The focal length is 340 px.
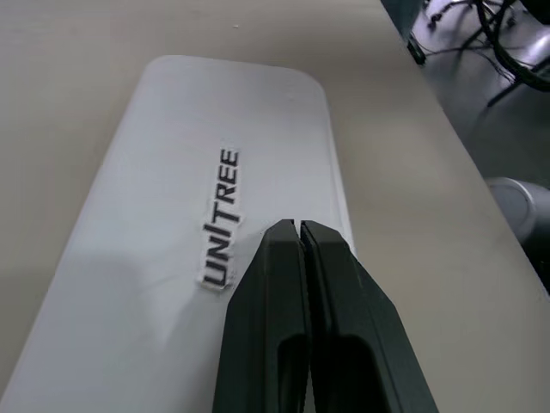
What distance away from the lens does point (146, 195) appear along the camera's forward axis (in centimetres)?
10.7

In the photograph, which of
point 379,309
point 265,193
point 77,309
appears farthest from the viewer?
point 265,193

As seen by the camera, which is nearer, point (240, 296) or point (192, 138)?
point (240, 296)

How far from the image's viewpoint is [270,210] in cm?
10.7

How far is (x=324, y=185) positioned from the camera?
120 mm

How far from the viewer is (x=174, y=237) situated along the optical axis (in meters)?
0.100

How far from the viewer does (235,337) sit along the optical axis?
6.0 cm

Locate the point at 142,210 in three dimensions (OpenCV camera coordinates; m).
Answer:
(-0.040, 0.001, 0.104)

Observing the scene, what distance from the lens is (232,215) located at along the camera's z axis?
106 millimetres

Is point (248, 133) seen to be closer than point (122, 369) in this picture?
No

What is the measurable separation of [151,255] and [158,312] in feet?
0.055

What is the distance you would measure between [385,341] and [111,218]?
0.082 meters

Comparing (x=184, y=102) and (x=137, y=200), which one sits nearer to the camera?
(x=137, y=200)

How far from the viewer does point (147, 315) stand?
0.087 meters

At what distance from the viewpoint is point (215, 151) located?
123 mm

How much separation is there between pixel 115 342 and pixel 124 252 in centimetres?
2.4

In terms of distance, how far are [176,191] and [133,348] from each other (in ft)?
0.159

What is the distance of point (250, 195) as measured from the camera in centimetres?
11.1

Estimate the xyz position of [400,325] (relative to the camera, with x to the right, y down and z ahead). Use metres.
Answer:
(0.023, 0.022, 0.063)

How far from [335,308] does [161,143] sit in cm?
8.9

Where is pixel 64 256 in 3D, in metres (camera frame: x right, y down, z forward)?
(-0.058, 0.014, 0.094)

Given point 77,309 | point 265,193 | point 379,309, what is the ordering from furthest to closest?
point 265,193, point 77,309, point 379,309
